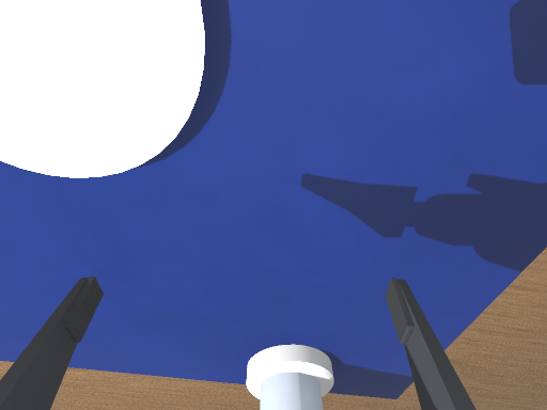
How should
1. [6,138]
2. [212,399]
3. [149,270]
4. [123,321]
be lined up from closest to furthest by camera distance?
[6,138] < [149,270] < [123,321] < [212,399]

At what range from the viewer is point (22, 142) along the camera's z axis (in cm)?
18.8

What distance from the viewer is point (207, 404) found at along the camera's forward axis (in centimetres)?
195.2

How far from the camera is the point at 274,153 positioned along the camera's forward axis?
207 millimetres

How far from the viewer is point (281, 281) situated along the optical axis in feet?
0.912

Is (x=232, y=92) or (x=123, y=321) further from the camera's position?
(x=123, y=321)

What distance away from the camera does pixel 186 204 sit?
23.0 cm

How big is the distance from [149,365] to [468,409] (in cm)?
35.2

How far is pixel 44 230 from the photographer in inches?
9.51

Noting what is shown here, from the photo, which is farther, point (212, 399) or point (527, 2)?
point (212, 399)

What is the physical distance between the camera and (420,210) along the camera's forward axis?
0.773 feet

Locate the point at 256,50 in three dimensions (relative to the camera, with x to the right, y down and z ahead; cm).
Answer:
(-0.8, -7.8, 17.2)

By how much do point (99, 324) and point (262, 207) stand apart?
0.201m

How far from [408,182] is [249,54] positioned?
127 millimetres

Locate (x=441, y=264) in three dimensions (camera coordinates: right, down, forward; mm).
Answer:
(133, 47, 268)

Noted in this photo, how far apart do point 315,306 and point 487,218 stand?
0.499ft

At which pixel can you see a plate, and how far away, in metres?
[95,81], 0.176 metres

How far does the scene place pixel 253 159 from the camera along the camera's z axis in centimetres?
21.0
